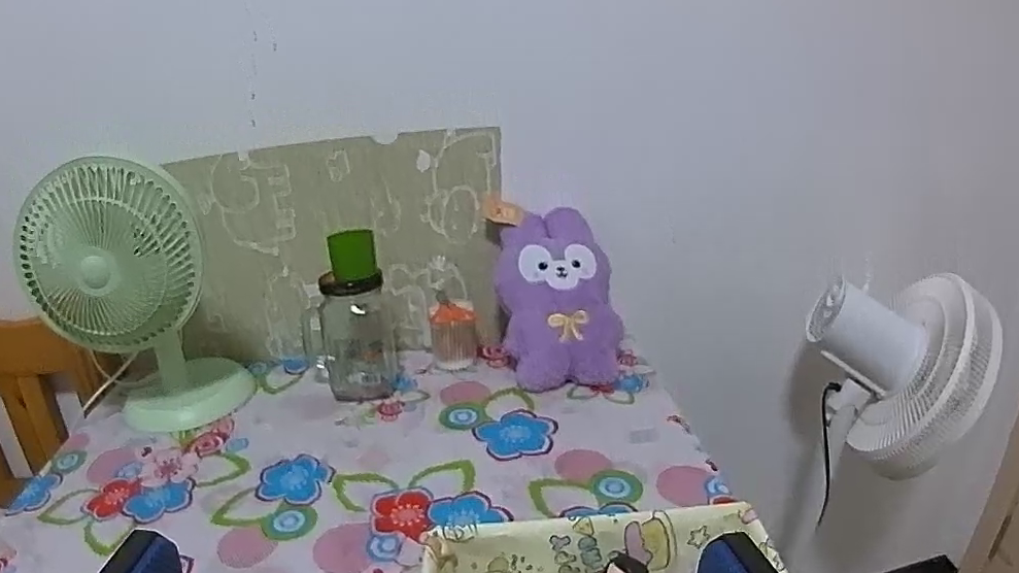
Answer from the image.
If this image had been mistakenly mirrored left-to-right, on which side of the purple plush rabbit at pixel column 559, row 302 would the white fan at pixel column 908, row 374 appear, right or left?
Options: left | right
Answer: left
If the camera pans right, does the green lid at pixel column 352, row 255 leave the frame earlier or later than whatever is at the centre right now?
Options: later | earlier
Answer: earlier
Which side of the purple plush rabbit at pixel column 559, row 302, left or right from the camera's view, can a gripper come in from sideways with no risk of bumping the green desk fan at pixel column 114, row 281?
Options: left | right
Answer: right
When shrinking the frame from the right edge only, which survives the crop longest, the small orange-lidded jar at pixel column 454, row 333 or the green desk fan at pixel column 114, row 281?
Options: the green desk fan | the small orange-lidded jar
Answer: the green desk fan
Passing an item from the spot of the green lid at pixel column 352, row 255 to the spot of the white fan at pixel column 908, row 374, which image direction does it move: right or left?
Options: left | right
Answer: right
